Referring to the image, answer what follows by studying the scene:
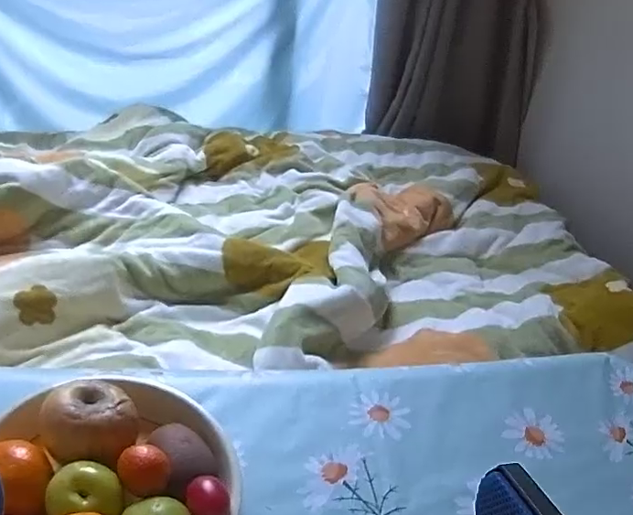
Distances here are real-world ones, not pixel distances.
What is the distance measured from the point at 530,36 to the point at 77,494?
1.537m

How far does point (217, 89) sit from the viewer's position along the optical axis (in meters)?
1.573

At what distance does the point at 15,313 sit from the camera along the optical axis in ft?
2.364

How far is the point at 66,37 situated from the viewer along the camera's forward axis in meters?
1.372

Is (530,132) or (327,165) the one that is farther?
(530,132)

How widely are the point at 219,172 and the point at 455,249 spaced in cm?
53.4

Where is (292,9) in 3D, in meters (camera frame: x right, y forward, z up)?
(-0.052, 1.510, 0.713)

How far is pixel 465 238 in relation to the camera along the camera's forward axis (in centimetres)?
109.4

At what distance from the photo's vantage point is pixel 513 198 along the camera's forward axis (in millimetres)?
1265

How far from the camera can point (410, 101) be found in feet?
5.108

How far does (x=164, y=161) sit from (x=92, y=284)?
0.455 m

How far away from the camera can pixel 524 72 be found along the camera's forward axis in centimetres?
147.7

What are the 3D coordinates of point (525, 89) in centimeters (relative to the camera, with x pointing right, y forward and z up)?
(60.9, 149.7, 48.6)

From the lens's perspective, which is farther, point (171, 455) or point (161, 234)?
point (161, 234)

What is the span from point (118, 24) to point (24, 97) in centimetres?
34.6

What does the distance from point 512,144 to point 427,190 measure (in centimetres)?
58.4

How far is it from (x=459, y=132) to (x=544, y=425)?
130.7 cm

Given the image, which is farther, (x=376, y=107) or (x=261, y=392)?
(x=376, y=107)

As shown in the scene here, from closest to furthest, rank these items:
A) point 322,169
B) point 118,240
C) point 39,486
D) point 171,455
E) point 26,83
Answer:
1. point 39,486
2. point 171,455
3. point 118,240
4. point 322,169
5. point 26,83

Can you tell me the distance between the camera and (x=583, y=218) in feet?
4.330

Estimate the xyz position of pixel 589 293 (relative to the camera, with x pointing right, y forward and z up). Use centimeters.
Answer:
(45.7, 86.0, -5.1)

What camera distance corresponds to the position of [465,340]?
2.579 ft

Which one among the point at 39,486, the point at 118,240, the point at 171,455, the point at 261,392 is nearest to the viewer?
the point at 39,486
